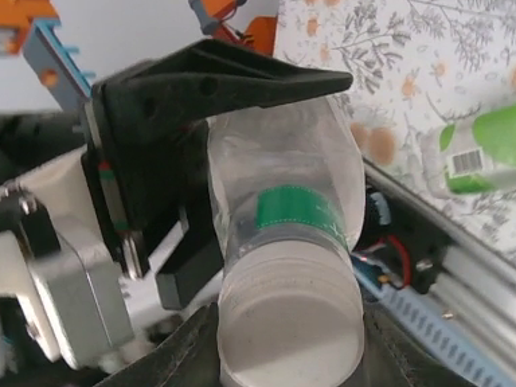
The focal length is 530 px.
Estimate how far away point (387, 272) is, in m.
0.554
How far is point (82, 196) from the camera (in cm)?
20.6
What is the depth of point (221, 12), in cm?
68.5
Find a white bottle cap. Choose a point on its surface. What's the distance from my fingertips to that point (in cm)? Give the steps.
Where the fingertips would meet: at (293, 317), depth: about 14.9 cm
White bottle cap: at (289, 335), depth: about 13.8 cm
Forward = object depth - fingertip depth = 13.8 - 14.9 = -1.1 cm
Right of the fingertips: about -0.1 cm
Down from the fingertips: about 0.3 cm
Straight-line distance = sqrt(forward^2 + right^2 + down^2) = sqrt((-1.1)^2 + (-0.1)^2 + 0.3^2) = 1.1 cm
